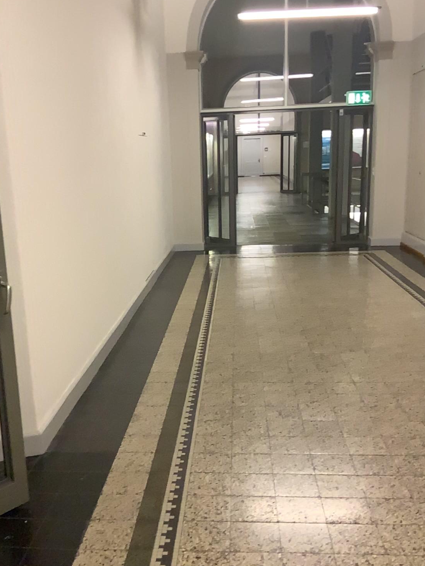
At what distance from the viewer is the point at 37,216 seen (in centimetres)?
334

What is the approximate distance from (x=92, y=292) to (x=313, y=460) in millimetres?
2196

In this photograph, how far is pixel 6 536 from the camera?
2483mm

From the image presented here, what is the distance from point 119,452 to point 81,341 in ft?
4.04

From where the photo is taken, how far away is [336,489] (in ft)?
9.25

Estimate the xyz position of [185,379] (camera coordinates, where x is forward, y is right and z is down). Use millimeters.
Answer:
(4219, -183, 663)

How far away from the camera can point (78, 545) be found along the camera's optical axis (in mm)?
2425

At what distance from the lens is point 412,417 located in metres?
3.56

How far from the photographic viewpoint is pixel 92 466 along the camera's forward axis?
3046mm

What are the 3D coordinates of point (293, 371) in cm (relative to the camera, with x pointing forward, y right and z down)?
(434, 57, 62)

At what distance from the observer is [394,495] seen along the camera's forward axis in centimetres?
277

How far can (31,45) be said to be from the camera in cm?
328

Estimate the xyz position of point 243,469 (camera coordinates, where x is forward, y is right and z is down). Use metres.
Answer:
(3.01, 0.15, 0.91)

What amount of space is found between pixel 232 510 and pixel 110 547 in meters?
0.56

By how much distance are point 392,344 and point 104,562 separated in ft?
10.4

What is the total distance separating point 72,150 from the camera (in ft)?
13.4
